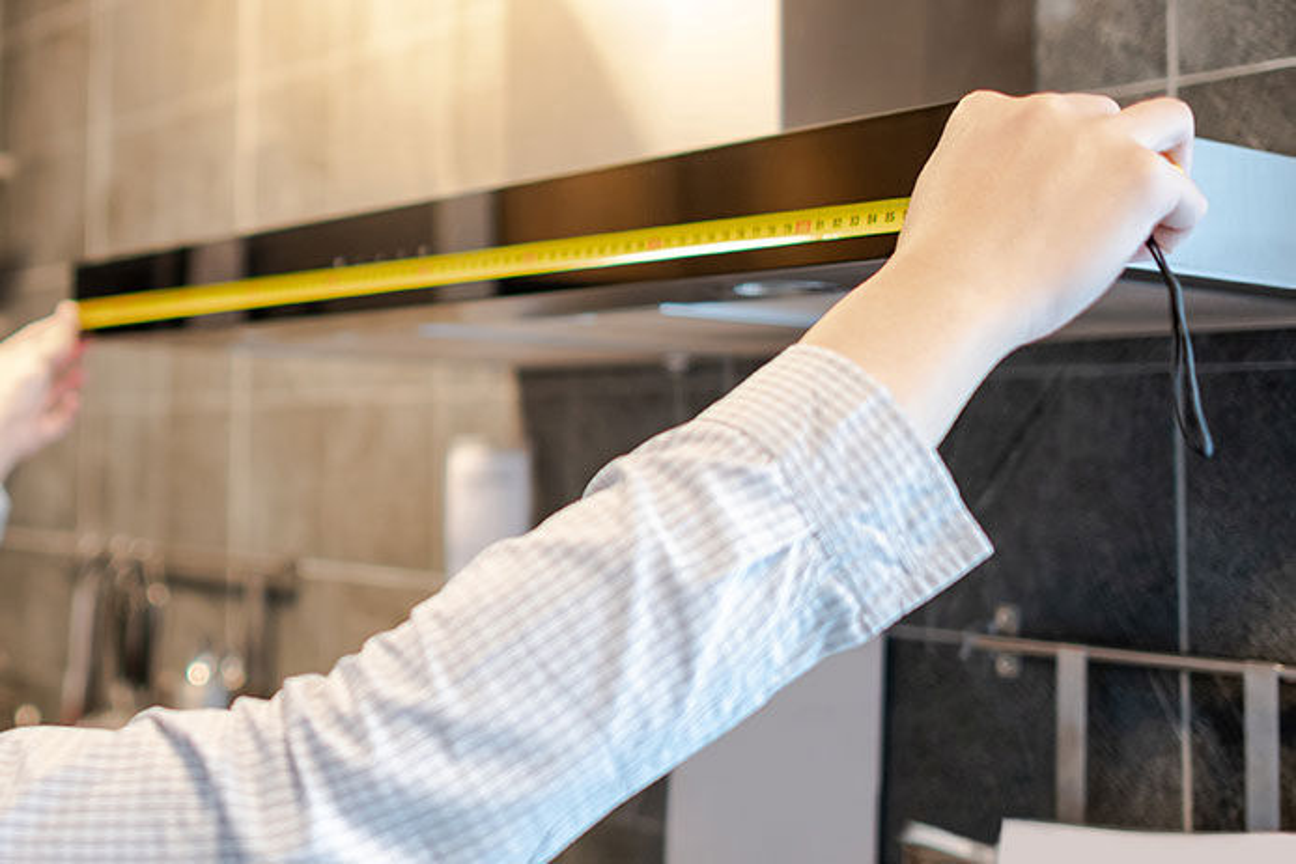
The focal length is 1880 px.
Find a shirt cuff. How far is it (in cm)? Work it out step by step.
Location: (859, 480)
Opposite edges: (770, 364), (942, 588)
Span in the image = sqrt((942 - 770)^2 + (588 - 364)^2) = 282 px
Real span: about 10.7 cm
Distance from the camera = focal length * real span / span in the image = 1880 * 10.7 / 282 = 71.3 cm
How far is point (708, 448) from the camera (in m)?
0.721
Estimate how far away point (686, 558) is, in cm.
71.0
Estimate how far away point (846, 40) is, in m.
1.045
